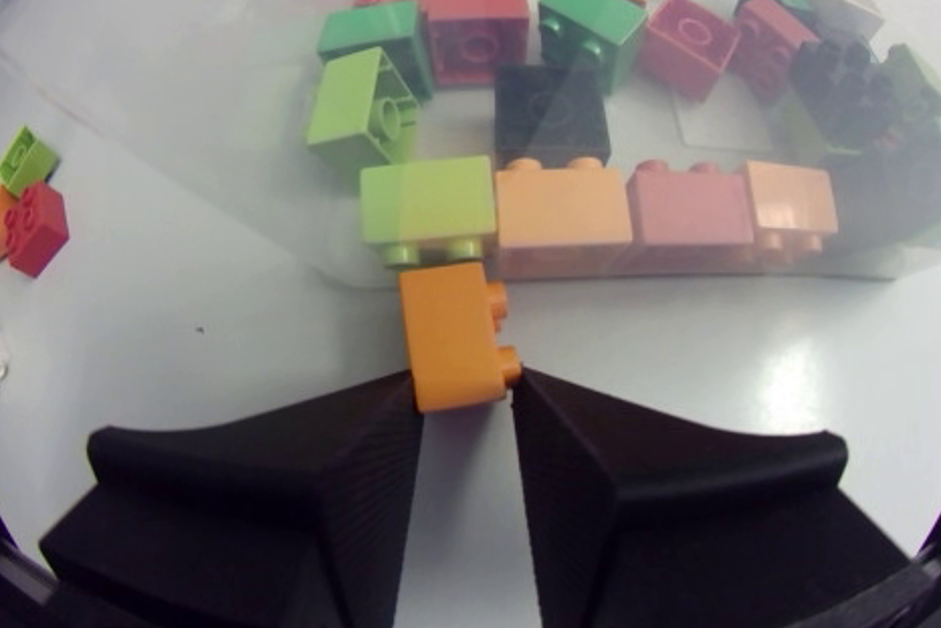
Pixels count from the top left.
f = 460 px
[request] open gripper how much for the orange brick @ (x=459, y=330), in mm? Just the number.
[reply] 20
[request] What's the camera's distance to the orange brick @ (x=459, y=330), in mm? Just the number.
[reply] 98
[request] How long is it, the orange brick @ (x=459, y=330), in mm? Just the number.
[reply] 31
